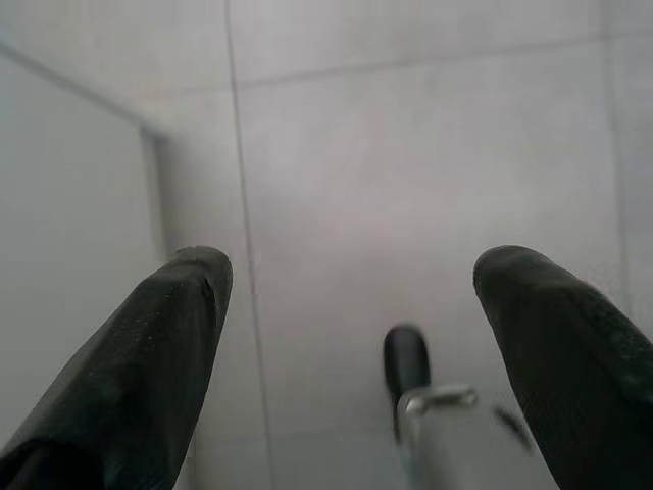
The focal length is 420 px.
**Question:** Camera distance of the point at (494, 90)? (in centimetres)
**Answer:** 62.8 cm

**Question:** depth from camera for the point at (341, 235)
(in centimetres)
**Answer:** 66.5 cm

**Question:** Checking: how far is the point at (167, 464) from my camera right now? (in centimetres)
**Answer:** 6.7 cm

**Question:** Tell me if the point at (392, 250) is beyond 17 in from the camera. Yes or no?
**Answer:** Yes

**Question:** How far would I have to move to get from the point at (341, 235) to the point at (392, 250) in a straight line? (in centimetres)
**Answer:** 8.5 cm

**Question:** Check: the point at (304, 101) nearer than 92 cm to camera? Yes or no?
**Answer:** Yes

